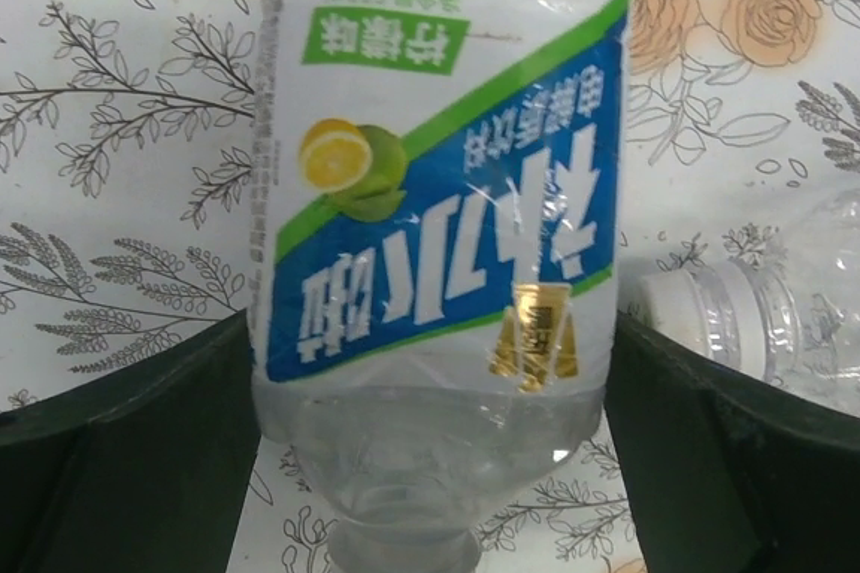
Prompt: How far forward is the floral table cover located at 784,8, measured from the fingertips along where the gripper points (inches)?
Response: Something like 2.7 inches.

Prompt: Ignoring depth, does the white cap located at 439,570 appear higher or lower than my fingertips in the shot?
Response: The white cap located at 439,570 is lower in the shot.

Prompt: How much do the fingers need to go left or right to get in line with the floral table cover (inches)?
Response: Close to 3.7 inches right.

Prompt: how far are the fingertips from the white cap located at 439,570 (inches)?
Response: Close to 2.2 inches.

